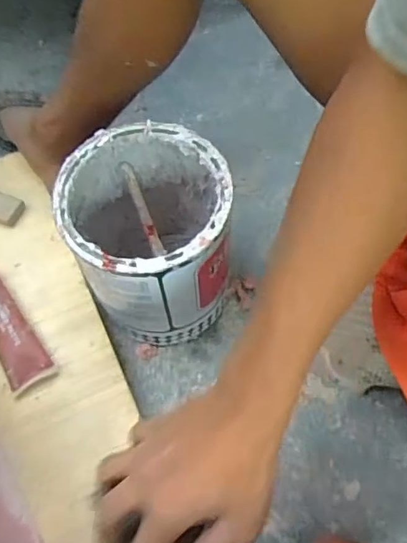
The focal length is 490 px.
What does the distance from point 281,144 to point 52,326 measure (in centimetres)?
44.3

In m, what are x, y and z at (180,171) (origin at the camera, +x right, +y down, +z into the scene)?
(-0.026, -0.112, 0.548)

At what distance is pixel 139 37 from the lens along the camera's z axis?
52.4 cm

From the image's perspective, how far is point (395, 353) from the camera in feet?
1.41

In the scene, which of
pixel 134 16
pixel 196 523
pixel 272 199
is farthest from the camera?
pixel 272 199

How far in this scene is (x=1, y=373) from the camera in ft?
1.81

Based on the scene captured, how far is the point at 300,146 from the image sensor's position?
2.527ft

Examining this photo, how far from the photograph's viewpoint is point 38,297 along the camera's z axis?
0.60 metres

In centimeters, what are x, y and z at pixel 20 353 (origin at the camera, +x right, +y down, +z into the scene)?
(-20.5, 9.1, 54.8)

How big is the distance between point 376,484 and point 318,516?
70 millimetres

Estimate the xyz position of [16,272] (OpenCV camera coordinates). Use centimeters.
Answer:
(-23.6, 0.1, 61.4)

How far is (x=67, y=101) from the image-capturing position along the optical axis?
0.59 meters

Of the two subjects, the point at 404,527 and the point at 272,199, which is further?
the point at 272,199

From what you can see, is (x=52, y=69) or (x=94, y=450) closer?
(x=94, y=450)

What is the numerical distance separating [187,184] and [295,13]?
0.21 meters

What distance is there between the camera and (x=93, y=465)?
1.662 ft

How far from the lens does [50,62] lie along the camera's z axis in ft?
2.81

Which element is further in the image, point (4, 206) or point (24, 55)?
point (24, 55)

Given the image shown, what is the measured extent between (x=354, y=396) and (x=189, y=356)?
0.645ft

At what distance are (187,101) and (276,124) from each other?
149mm

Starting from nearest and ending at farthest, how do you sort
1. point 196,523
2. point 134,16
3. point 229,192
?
point 196,523 → point 229,192 → point 134,16

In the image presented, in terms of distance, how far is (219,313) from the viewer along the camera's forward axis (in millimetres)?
612

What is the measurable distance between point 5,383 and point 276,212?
411 mm
